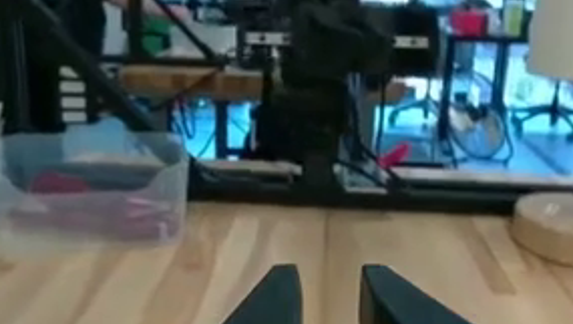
Based on this photo, what's the distance between the spot at pixel (469,67) and the spot at pixel (131,220), in cm? Roughly is fine.
=> about 365cm
What's the camera depth reading for the spot at pixel (189,278), in cm? Roughly is fine.
=> about 57cm
Please estimate how far the spot at pixel (366,5) lies from the spot at pixel (165,218). Answer in cm. Roughly is fine.
=> about 28cm
Is the spot at pixel (165,218) more distant from the camera than 100cm?
=> no
How much is the distance from the spot at pixel (503,89) to the spot at pixel (346,29), in cm? Roughly is fine.
=> about 363cm
Of the spot at pixel (366,5) and the spot at pixel (469,67), which one is farther from the camera?
=> the spot at pixel (469,67)
